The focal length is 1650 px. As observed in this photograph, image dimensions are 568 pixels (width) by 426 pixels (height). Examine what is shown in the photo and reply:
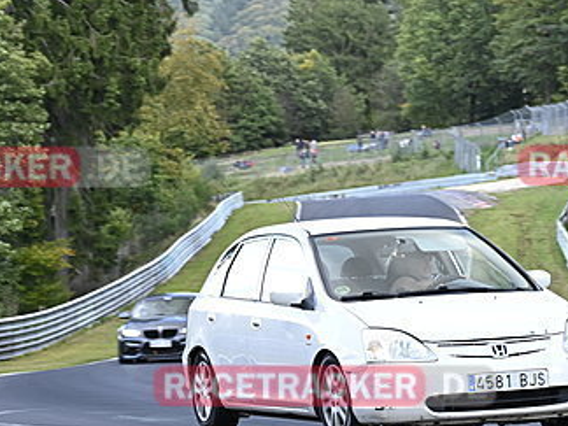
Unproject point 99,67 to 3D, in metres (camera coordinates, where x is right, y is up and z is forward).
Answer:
(-6.40, 5.04, 57.37)

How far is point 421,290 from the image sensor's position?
12.8 m

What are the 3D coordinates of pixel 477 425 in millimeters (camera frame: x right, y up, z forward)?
(1415, -1549, 12025)

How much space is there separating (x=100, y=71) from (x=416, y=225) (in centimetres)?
4448

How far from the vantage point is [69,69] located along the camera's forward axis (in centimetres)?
5567

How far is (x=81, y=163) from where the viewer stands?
6031 cm

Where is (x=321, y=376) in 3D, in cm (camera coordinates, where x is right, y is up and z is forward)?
(29, -127, 1284)

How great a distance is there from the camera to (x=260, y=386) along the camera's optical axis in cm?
1388

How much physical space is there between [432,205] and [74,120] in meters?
17.9

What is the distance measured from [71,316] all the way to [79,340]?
1.46 metres

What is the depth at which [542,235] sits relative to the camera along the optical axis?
61.2m

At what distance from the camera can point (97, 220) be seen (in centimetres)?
6309

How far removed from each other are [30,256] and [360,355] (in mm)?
44098

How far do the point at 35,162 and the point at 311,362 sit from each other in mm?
42677

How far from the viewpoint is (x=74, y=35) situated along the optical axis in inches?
2196

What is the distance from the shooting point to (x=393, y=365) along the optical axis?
1195 centimetres

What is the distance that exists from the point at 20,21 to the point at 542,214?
76.8 feet

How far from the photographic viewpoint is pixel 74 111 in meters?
58.6
